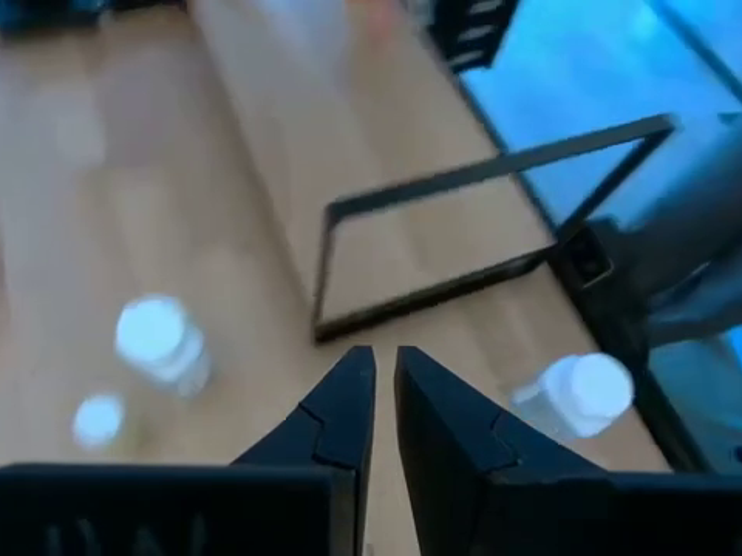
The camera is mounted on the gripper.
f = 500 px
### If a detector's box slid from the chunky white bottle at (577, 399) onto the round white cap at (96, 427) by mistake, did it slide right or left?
Left.

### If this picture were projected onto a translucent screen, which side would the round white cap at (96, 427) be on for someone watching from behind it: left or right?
Right.

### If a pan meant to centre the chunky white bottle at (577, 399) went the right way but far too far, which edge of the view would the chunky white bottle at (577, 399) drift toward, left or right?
Left.

